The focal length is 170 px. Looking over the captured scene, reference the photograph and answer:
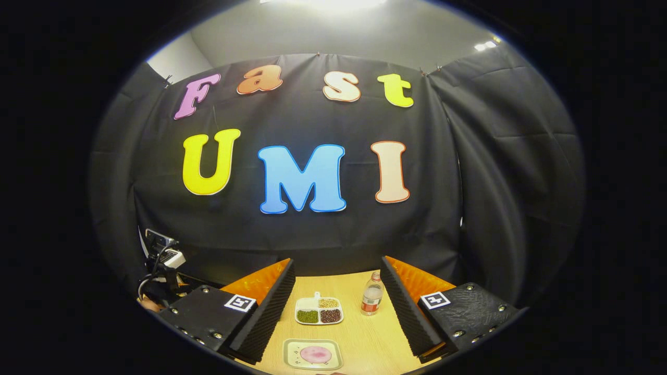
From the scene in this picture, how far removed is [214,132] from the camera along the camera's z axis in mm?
558

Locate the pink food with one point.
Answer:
[315,354]

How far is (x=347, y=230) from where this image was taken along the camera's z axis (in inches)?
26.27

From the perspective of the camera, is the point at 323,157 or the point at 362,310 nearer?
the point at 362,310

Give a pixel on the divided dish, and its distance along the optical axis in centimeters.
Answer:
(319,311), 41.1 centimeters

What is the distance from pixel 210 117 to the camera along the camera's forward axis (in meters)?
0.548

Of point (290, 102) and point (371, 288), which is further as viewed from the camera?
point (290, 102)

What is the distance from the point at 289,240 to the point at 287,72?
0.911 metres

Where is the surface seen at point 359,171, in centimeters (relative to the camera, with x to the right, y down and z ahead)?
(10.2, -9.1, 66.5)

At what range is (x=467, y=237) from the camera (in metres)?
0.612

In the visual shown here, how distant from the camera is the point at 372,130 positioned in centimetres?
67.3

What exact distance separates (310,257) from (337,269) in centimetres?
14.1

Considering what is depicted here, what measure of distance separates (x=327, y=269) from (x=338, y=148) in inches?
23.26

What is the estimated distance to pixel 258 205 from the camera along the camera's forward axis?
611mm

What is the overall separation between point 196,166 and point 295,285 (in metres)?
0.730

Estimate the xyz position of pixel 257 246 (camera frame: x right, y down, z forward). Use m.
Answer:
(-0.325, 0.263, 0.615)

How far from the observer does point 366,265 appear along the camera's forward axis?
694 mm

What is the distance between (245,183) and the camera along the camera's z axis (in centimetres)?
59.8
